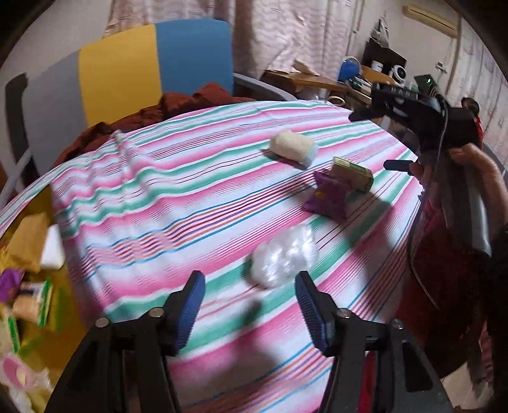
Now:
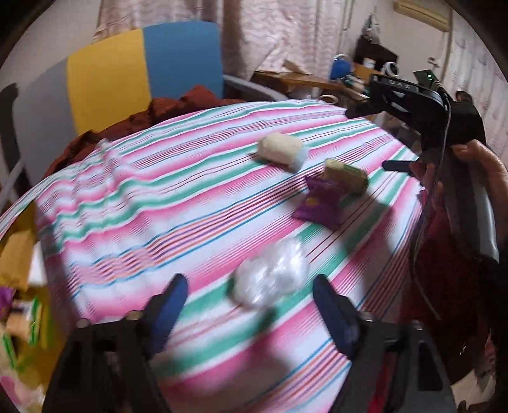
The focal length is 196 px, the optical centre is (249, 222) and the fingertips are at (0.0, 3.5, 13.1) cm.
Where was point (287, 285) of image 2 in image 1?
[301, 266]
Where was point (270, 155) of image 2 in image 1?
[282, 151]
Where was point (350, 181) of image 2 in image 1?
[356, 179]
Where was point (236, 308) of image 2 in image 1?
[252, 287]
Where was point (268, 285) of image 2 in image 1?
[282, 266]
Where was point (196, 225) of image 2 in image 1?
[214, 212]
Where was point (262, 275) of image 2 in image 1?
[276, 257]
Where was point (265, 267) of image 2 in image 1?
[280, 250]
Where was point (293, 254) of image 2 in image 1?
[305, 239]
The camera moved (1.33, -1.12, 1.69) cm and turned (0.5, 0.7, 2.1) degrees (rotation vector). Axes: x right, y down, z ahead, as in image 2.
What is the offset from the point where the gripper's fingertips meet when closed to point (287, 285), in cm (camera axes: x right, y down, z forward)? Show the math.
In image 1: (301, 266)
Lens distortion: too large to triangulate
Depth ~ 14.8 cm
Right of the camera ~ 3.0 cm
Down from the camera ~ 5.0 cm
From the fingertips = (right, down, depth) - fingertips = (3.0, 5.0, 14.8) - (0.0, 3.5, 13.1) = (3.0, 1.5, 1.7) cm
Between the fingers? no
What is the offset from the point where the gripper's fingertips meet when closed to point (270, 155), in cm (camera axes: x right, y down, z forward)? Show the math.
In image 1: (282, 151)
Lens distortion: small
Without the rotation = (282, 151) rotated by (-0.5, -0.7, -2.1) degrees = (277, 152)
Shift in x = 277 - 270 = 7 px, too small to triangulate
Depth ~ 27.6 cm
Right of the camera ~ 3.1 cm
Down from the camera ~ -9.9 cm
From the fingertips = (right, down, depth) - fingertips = (3.1, -9.9, 27.6) - (0.0, 3.5, 13.1) = (3.1, -13.4, 14.5) cm
Between the fingers? no
